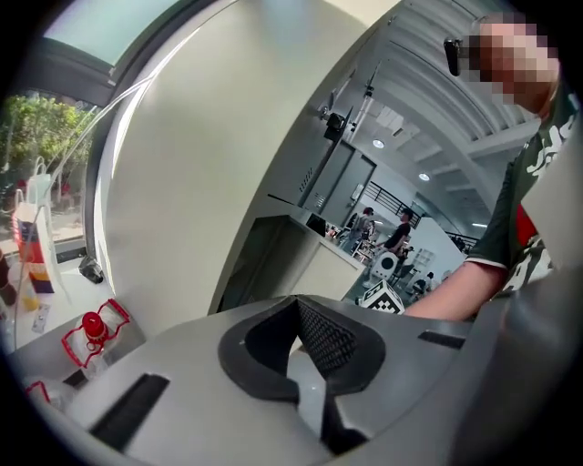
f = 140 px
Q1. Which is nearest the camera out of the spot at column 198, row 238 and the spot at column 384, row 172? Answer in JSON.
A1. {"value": "spot at column 198, row 238"}

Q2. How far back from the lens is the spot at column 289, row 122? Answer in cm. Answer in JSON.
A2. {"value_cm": 10.7}

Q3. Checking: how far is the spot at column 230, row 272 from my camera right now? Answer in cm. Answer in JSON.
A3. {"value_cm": 16.3}

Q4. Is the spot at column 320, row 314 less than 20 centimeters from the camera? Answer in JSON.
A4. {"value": true}

